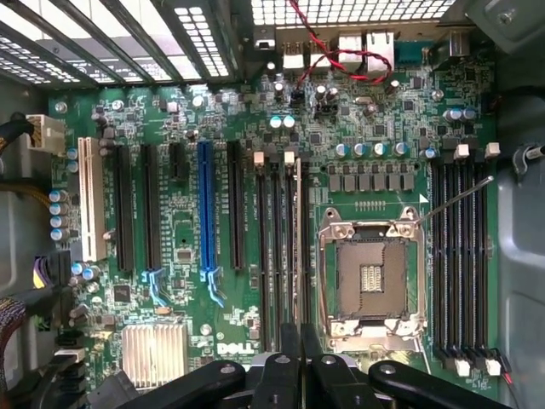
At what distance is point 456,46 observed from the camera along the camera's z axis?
0.693ft

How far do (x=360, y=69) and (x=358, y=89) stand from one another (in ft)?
0.05

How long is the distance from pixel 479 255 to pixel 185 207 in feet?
0.70

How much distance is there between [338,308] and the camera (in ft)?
0.79

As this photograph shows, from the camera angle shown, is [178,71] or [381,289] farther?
[381,289]

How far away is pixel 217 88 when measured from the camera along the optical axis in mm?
241

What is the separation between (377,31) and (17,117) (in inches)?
9.56

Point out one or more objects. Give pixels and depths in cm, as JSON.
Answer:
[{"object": "square metal processor socket", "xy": [372, 281], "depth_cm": 24.2}]

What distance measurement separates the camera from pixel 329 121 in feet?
0.79

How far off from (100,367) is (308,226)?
18.9cm

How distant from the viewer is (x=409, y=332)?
23.9cm

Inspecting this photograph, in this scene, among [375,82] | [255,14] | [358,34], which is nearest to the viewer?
[255,14]

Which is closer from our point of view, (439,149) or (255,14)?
(255,14)

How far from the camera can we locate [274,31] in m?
0.21

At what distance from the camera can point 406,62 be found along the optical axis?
0.766ft

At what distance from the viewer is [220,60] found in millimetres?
202

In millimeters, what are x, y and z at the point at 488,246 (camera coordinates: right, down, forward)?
(155, 27, 238)

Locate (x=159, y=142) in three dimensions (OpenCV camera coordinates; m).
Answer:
(-0.082, -0.048, 0.243)
